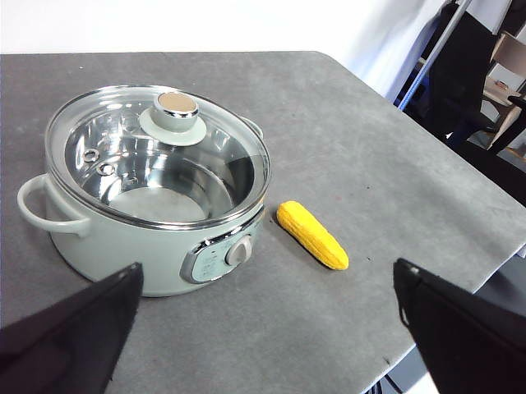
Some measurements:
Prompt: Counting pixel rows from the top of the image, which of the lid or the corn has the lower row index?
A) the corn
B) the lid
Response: B)

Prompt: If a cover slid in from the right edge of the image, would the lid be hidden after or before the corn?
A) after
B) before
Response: A)

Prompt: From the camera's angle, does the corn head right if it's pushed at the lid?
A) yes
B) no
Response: B)

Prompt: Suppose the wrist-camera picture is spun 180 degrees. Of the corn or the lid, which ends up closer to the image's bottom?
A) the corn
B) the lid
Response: B)

